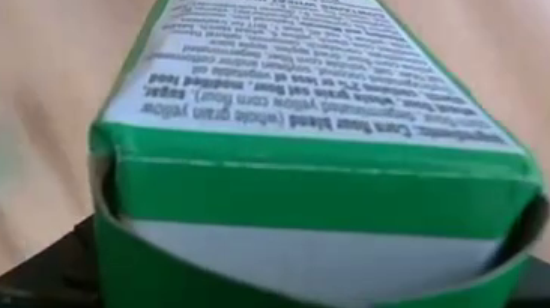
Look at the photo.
**Question:** How far would my fingertips travel in a straight line to get to the box @ (271, 65)?
(A) 5.2 centimetres
(B) 9.3 centimetres
**Answer:** A

